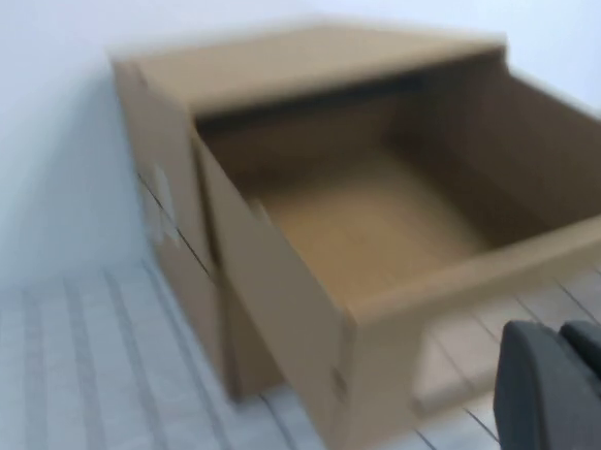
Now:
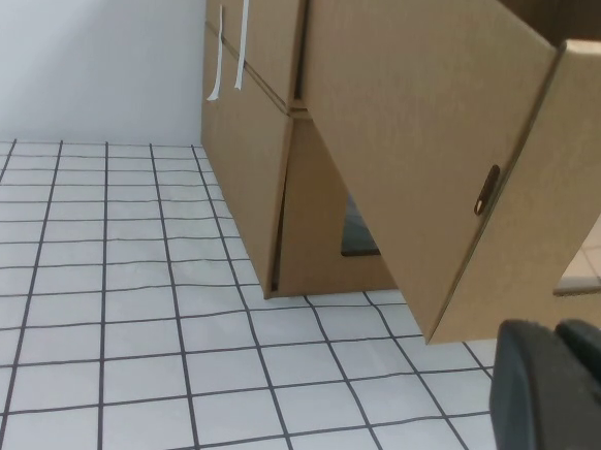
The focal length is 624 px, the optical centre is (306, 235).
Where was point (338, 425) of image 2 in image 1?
out of view
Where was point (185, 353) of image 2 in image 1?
out of view
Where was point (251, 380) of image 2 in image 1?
out of view
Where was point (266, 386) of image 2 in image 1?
out of view
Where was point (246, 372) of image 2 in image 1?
out of view
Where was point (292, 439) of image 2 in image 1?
out of view
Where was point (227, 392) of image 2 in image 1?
out of view
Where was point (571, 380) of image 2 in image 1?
on the gripper
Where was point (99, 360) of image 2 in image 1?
out of view
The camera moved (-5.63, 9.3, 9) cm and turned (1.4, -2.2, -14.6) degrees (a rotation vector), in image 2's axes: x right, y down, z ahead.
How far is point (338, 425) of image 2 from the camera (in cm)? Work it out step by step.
In image 1: out of view, so can't triangulate
Depth ≈ 34.7 cm
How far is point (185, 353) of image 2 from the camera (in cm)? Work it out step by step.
In image 1: out of view, so can't triangulate
Depth ≈ 38.5 cm
